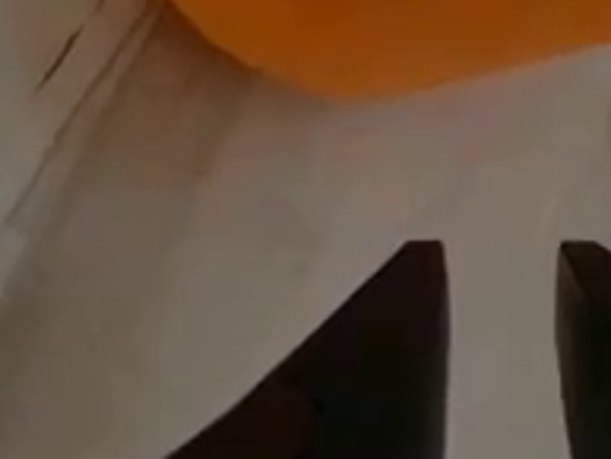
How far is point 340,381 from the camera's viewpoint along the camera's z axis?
73 mm

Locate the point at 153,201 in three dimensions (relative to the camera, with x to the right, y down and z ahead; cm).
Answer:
(-2.4, -0.5, 17.2)

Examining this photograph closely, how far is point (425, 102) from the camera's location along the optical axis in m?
0.196

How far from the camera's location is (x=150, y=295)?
17.1cm

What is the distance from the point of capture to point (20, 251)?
0.162m

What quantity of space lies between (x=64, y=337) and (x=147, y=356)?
0.53 inches

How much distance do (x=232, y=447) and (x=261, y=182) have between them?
11.7 cm

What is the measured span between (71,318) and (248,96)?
47 mm

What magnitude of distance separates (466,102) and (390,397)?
0.450 ft

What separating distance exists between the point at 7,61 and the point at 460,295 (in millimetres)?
92

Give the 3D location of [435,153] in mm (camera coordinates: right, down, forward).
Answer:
(25, -15, 197)

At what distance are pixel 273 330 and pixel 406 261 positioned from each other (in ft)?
0.276

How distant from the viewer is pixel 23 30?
0.163m

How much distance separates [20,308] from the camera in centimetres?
16.2

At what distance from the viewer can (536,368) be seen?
20.6cm

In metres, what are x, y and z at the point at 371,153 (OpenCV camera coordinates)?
(0.013, -0.014, 0.191)

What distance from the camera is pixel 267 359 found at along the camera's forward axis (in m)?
0.180

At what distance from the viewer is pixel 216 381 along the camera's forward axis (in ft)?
0.577
